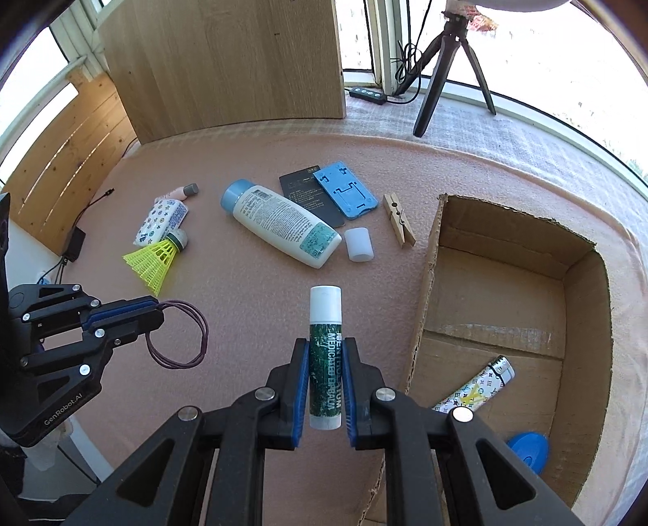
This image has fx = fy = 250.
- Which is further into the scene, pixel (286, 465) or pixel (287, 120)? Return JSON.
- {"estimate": "pixel (287, 120)"}
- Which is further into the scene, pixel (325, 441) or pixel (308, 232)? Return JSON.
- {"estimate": "pixel (308, 232)"}
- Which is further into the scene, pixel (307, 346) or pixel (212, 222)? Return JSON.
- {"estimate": "pixel (212, 222)"}
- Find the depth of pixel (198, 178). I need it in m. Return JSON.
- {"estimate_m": 0.330}
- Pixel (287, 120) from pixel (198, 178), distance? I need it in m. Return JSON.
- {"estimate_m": 0.169}
